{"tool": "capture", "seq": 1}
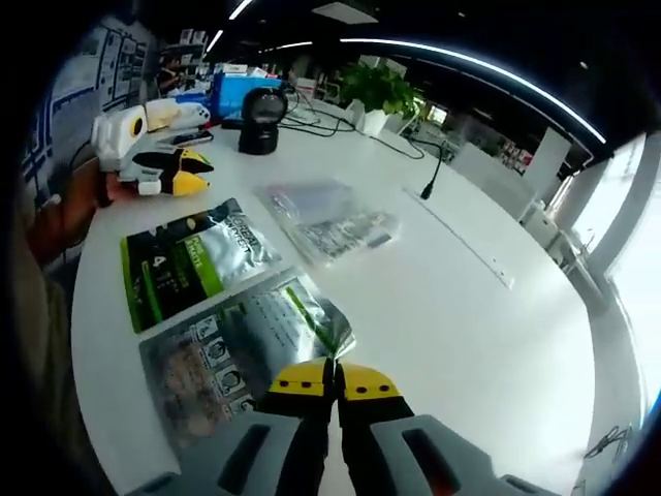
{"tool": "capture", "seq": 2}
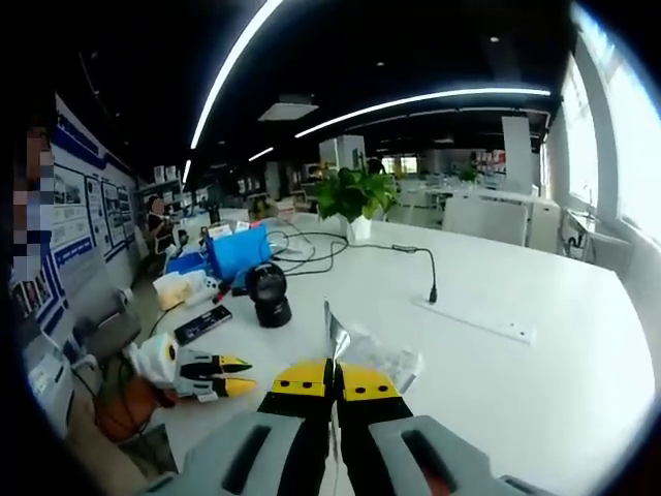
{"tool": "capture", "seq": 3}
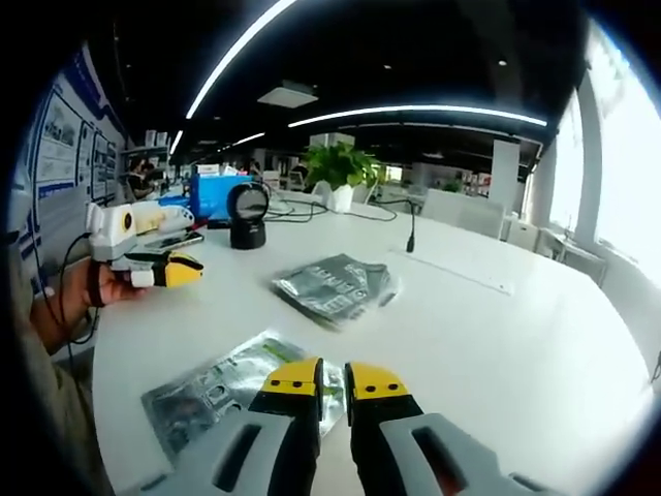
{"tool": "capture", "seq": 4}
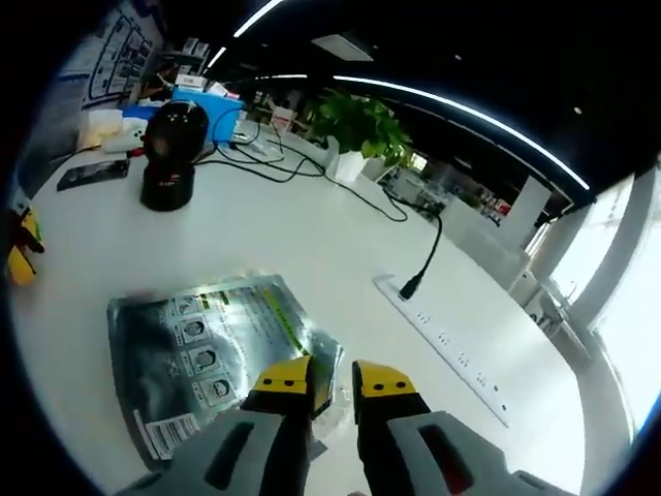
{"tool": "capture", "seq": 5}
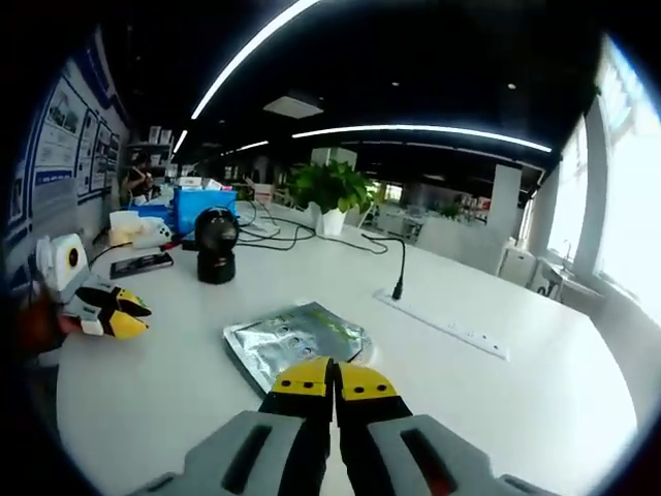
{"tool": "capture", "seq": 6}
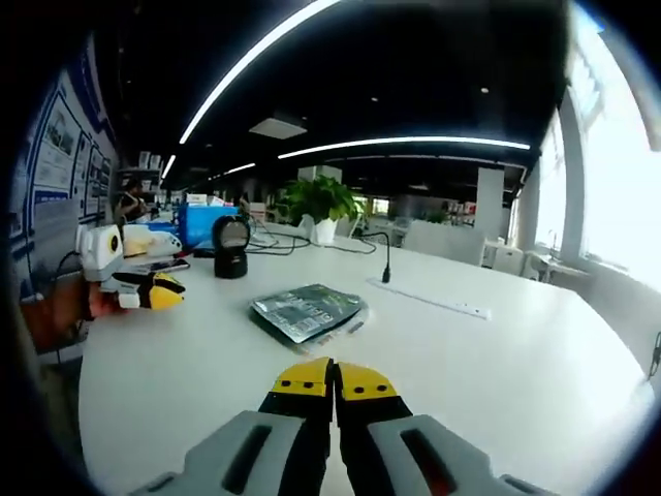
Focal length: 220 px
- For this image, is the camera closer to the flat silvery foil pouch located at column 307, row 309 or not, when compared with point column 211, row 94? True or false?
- true
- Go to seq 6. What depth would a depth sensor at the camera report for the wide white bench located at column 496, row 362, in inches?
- 8.2 inches
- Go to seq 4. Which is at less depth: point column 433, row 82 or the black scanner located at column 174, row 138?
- the black scanner located at column 174, row 138
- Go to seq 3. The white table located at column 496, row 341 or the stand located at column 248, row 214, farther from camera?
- the stand
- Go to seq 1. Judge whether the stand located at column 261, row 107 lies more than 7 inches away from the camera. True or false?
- true
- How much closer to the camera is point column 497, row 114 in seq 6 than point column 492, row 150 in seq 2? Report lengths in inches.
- 71.9 inches
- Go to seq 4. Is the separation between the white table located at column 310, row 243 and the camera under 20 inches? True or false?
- true
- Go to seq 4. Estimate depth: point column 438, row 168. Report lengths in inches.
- 176.1 inches
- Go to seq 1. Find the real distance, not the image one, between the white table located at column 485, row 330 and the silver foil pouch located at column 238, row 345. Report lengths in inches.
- 10.7 inches
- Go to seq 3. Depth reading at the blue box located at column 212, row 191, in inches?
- 25.2 inches
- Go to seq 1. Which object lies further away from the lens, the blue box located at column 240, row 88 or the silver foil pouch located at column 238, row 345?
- the blue box
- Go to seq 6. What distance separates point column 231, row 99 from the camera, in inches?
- 105.7 inches
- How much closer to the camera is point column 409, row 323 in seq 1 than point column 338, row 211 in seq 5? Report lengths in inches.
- 26.5 inches
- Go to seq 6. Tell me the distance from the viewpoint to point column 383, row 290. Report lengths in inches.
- 18.3 inches
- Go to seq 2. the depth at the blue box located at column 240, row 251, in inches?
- 28.5 inches
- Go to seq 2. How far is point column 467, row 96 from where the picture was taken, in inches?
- 113.3 inches
